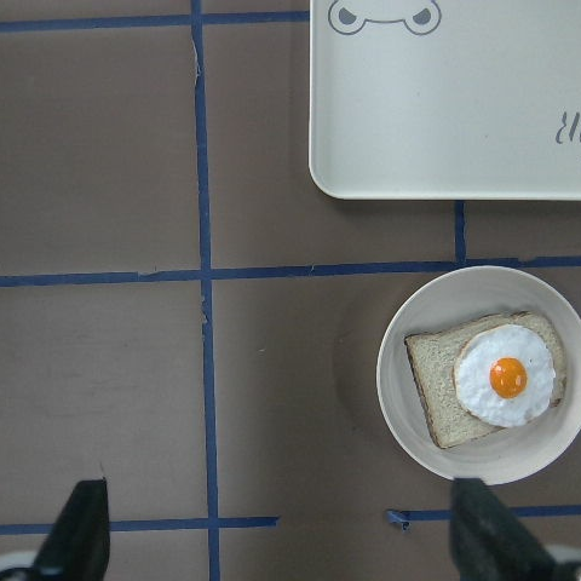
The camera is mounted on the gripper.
[request] left shift needed to align gripper with the plate at column 409, row 418?
[reply] no
